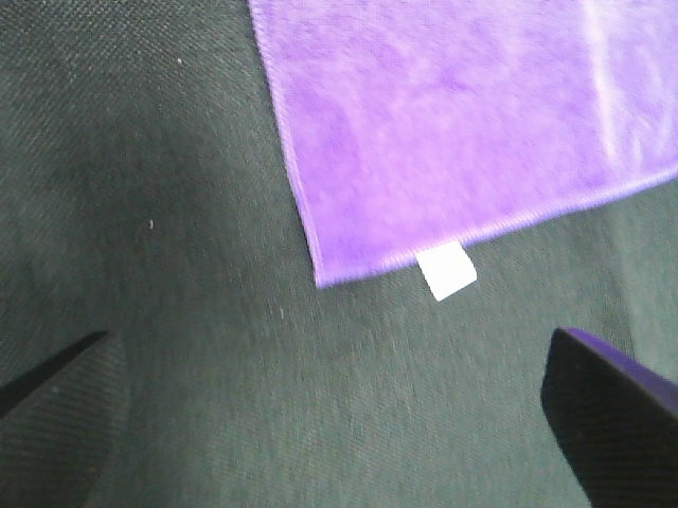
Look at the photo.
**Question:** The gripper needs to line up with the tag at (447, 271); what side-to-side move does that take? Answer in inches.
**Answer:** right by 2.3 in

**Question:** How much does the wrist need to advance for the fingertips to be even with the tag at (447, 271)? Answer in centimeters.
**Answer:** 13.6 cm

